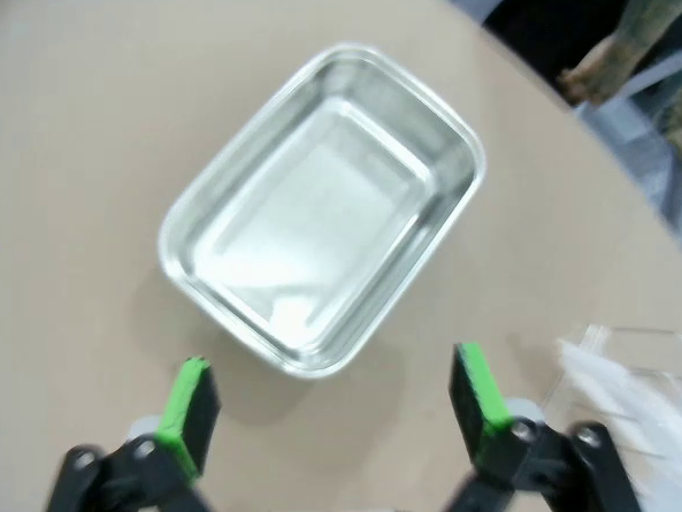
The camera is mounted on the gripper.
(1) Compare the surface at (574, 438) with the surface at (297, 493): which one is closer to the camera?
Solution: the surface at (574, 438)
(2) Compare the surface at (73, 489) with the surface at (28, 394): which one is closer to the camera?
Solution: the surface at (73, 489)
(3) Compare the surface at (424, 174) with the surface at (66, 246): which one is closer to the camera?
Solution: the surface at (66, 246)
